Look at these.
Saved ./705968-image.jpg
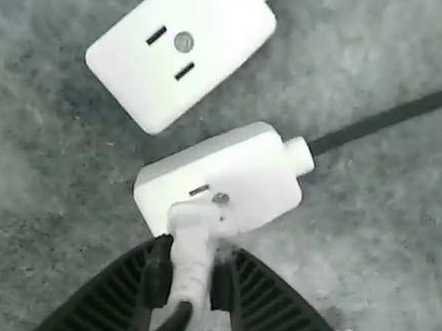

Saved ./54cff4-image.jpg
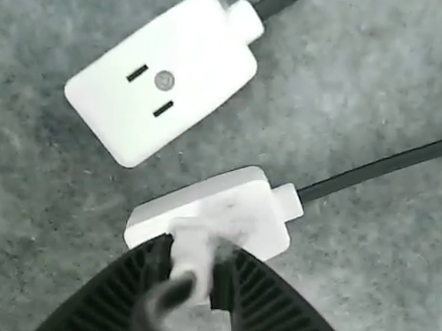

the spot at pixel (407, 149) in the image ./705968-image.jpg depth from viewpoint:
6 inches
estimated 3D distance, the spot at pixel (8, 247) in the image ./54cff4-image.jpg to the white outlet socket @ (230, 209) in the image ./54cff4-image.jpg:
3 inches
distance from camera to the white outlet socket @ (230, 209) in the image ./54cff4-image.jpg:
5 inches
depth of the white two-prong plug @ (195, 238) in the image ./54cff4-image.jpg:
5 inches
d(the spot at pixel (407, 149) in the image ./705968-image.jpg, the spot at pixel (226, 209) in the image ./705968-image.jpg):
3 inches
